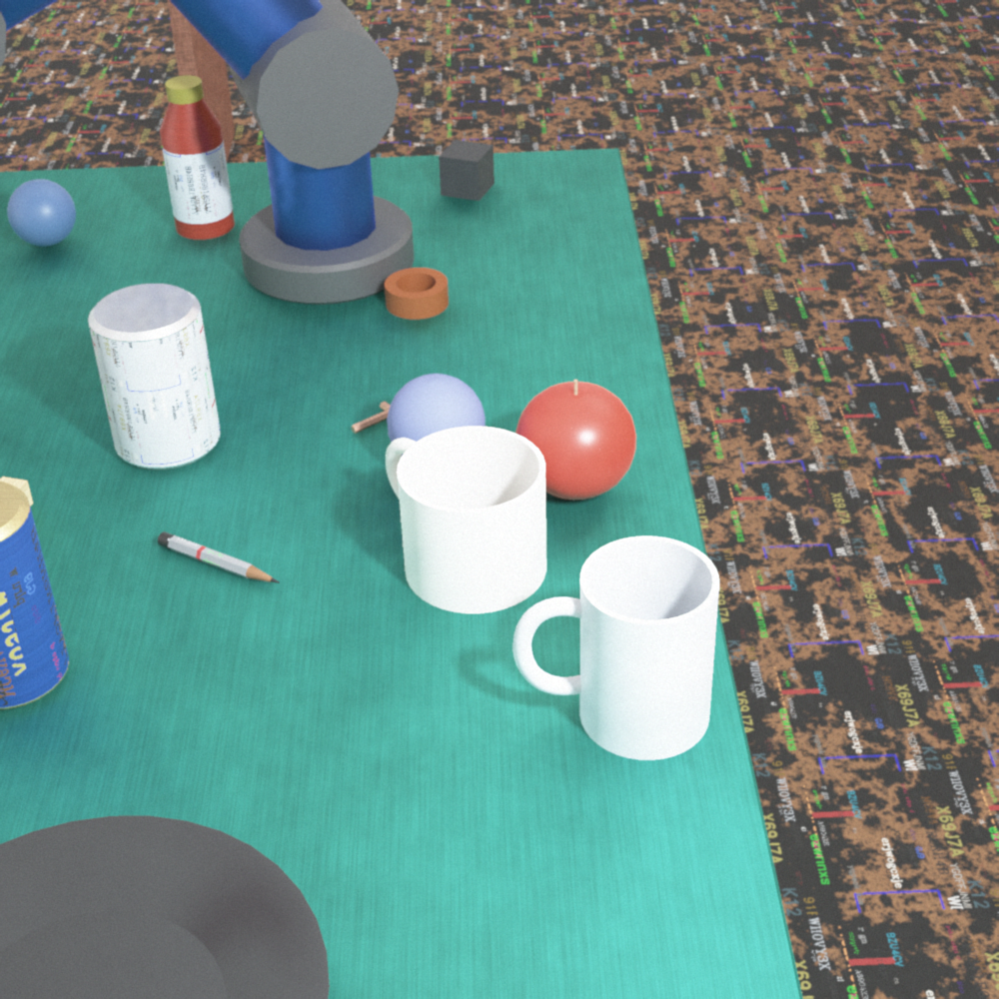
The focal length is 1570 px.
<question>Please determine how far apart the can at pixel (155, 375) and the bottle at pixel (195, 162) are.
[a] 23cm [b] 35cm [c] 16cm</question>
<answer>[b]</answer>
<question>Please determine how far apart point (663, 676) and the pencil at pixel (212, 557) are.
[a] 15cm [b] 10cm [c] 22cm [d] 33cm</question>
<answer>[d]</answer>
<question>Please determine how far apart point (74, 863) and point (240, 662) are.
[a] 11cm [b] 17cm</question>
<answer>[b]</answer>
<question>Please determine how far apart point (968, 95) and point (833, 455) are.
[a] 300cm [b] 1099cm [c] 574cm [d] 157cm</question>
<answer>[d]</answer>
